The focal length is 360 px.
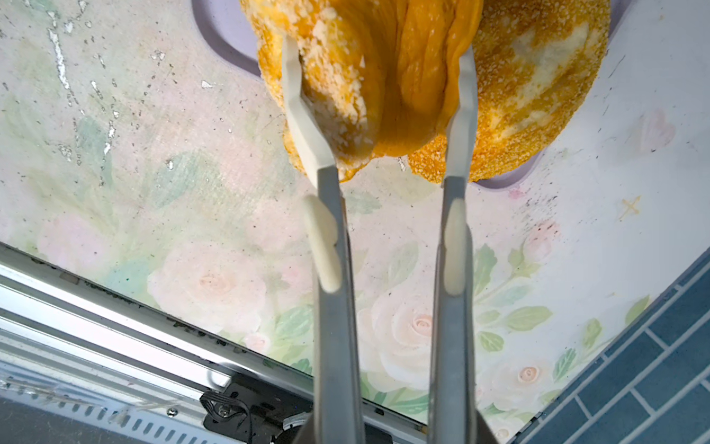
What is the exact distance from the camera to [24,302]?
0.321m

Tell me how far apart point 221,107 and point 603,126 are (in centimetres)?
30.6

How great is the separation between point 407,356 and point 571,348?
190 mm

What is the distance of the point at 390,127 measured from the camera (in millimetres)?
138

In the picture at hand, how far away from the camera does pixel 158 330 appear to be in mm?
341

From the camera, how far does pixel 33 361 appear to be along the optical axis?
13.50 inches

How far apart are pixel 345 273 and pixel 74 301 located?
33.7 centimetres

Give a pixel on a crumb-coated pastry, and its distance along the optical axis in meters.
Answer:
(368,1), 0.124 meters

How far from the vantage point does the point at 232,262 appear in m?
0.317

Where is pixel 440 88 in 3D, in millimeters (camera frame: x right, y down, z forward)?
(34, -48, 135)

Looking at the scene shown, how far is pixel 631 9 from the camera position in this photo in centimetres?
25.0

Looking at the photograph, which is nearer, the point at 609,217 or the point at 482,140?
the point at 482,140

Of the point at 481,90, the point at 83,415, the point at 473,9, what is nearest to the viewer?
the point at 473,9

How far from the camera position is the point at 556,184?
30.4 centimetres

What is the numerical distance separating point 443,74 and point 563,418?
514mm

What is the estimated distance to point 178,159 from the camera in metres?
0.280

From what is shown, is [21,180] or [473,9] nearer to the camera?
[473,9]

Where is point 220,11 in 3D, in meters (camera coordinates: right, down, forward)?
(-0.085, -0.126, 0.241)
